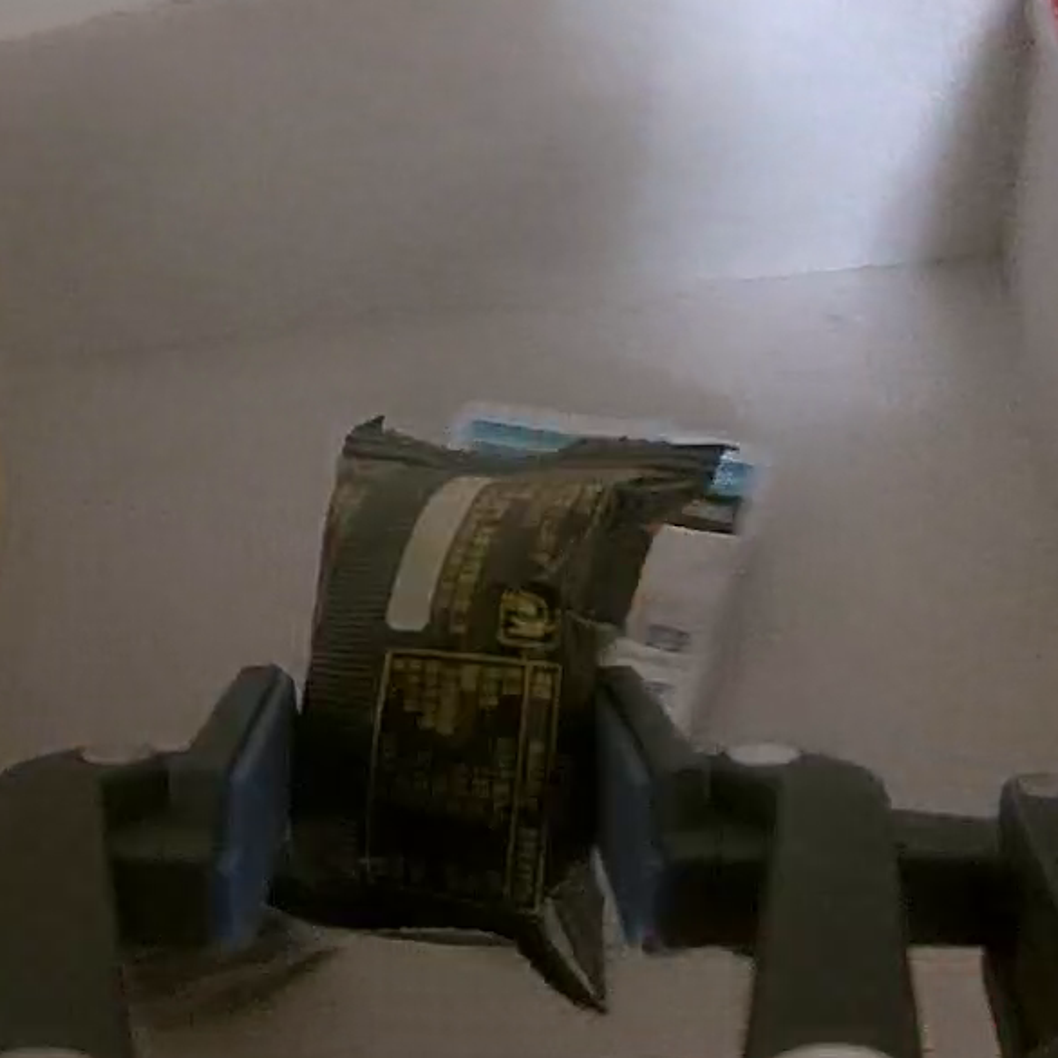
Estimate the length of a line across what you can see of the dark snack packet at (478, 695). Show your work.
True size ≈ 5.3 cm
Edges: (426, 928), (532, 455)
Size in pixels = √((532 - 426)² + (928 - 455)²) = 485 px
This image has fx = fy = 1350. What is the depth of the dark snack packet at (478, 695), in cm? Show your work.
Distance from the camera = focal length · true size / size in pixels = 1350 · 5.3 / 485 = 14.8 cm
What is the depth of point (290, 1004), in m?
0.25
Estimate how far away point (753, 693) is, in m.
0.27
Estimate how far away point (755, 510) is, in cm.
28.6
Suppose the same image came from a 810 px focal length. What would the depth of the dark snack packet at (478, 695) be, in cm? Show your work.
Distance from the camera = focal length · true size / size in pixels = 810 · 5.3 / 485 = 8.9 cm
